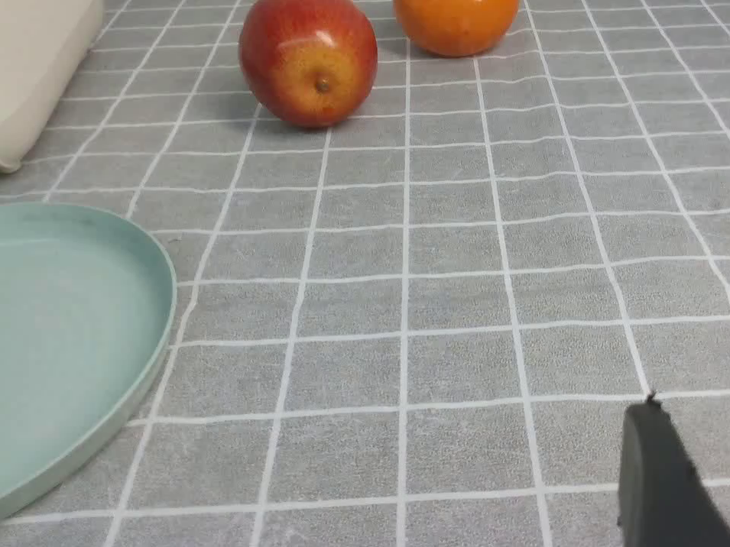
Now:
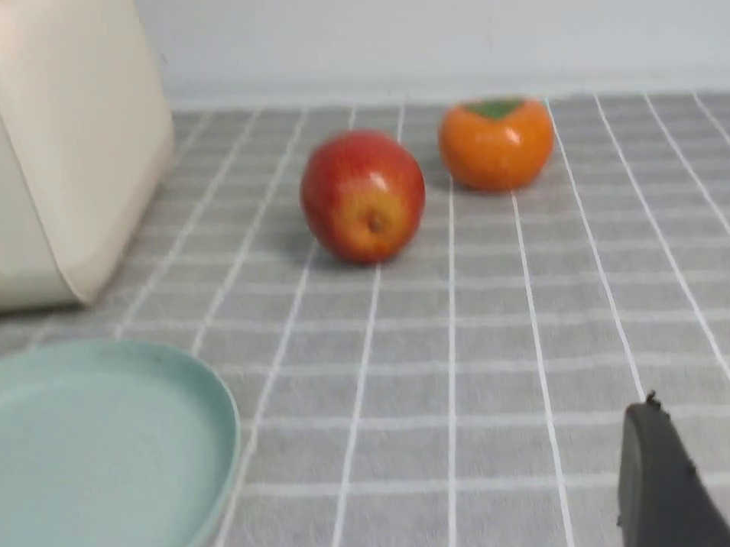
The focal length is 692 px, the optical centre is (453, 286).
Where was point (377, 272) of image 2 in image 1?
[327, 136]
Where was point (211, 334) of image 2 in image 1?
[146, 198]
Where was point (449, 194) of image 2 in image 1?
[406, 58]
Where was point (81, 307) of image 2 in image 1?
[3, 174]
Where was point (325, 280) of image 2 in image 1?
[270, 145]
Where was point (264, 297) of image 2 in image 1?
[204, 162]
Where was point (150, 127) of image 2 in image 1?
out of view
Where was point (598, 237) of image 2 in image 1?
[562, 100]
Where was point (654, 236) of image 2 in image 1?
[621, 98]
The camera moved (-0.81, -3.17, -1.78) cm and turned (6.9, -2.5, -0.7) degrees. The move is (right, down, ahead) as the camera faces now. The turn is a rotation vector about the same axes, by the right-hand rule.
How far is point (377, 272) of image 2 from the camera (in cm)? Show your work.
In image 1: (327, 136)
Lens distortion: small
With the camera's turn undone = (327, 136) rotated by (-6.9, 2.5, 0.7) degrees = (361, 221)
Shift in y = 221 - 272 = -51 px
Pixels from centre = 221 - 286 = -65 px
Depth = (focal length * move down - pixels from centre * move ahead) / shift = (692 * (-3.17) - (-65) * (-1.78)) / (-51) = (-2193.64 - 115.7) / (-51) = -2309.34 / (-51) = 45.3 cm
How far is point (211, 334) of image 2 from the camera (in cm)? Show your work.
In image 1: (146, 198)
Lens distortion: small
With the camera's turn undone = (146, 198) rotated by (-6.9, 2.5, 0.7) degrees = (184, 279)
Shift in y = 279 - 334 = -55 px
Pixels from centre = 279 - 286 = -7 px
Depth = (focal length * move down - pixels from centre * move ahead) / shift = (692 * (-3.17) - (-7) * (-1.78)) / (-55) = (-2193.64 - 12.46) / (-55) = -2206.1 / (-55) = 40.1 cm
